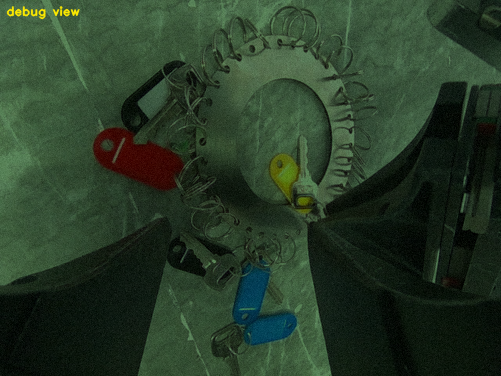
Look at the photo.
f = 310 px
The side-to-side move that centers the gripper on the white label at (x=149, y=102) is 4.8 cm to the left.
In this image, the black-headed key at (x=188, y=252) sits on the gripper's left.
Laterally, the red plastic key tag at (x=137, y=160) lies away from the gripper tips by 5.3 cm to the left.
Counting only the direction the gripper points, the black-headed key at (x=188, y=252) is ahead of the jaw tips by 0.7 cm.
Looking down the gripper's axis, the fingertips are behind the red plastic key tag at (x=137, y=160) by 3.1 cm.
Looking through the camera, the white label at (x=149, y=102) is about 16.2 cm away.
